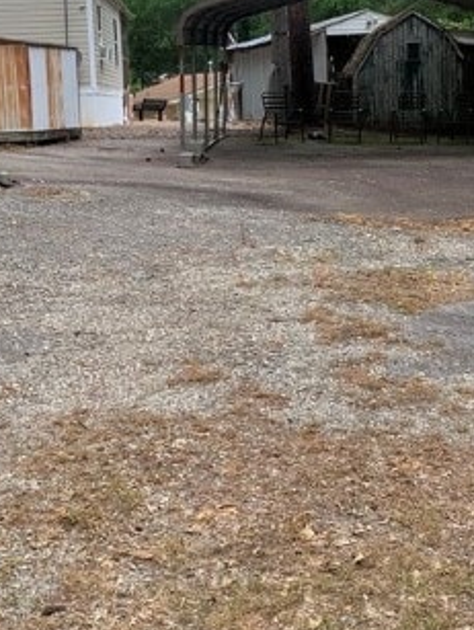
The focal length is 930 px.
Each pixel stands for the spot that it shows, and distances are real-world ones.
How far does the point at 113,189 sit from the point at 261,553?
25.6 ft

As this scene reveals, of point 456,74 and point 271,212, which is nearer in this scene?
point 271,212

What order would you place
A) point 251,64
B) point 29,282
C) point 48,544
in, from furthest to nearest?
point 251,64, point 29,282, point 48,544

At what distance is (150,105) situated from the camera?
32.9 m

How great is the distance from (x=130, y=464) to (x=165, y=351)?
4.41ft

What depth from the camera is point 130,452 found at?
3.52 m

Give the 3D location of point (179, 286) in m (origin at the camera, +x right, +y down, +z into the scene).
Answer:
(-0.37, -0.19, 6.02)

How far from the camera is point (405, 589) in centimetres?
258

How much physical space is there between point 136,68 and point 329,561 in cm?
6136

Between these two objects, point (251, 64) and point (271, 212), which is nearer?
point (271, 212)

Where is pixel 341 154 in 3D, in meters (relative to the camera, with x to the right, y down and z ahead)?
(1.69, -2.61, 14.94)

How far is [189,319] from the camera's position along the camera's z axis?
5.29 metres

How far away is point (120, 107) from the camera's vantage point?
2764 centimetres

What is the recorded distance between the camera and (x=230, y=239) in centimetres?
762

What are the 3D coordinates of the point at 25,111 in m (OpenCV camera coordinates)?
(-3.70, -3.57, 16.03)

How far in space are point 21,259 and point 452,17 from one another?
62.9 feet

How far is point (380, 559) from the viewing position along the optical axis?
108 inches

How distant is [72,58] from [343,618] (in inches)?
661

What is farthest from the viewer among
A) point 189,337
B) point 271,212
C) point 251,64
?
point 251,64

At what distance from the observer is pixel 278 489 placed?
320cm

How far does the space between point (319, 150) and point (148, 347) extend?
446 inches

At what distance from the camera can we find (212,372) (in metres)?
4.40

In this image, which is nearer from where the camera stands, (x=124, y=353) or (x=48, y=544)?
(x=48, y=544)
